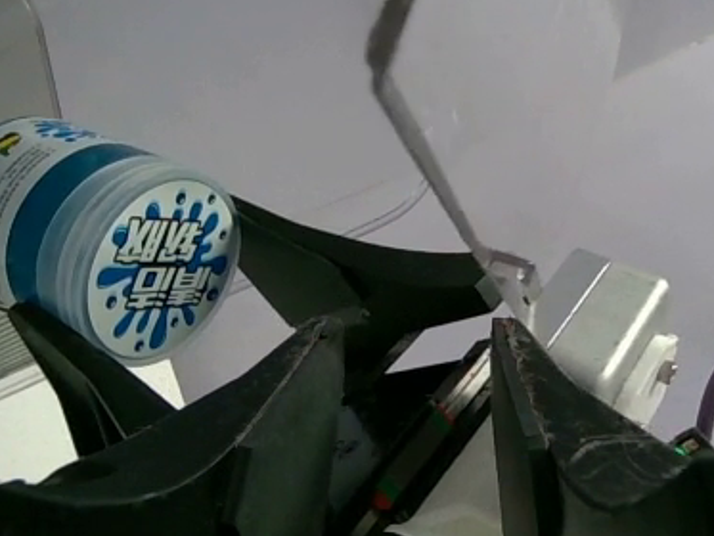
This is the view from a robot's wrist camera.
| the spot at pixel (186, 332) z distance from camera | 25.4 cm |
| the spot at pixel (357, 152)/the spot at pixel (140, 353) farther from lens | The spot at pixel (357, 152) |
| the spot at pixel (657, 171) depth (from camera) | 70.9 cm |
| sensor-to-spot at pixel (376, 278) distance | 23.5 cm |
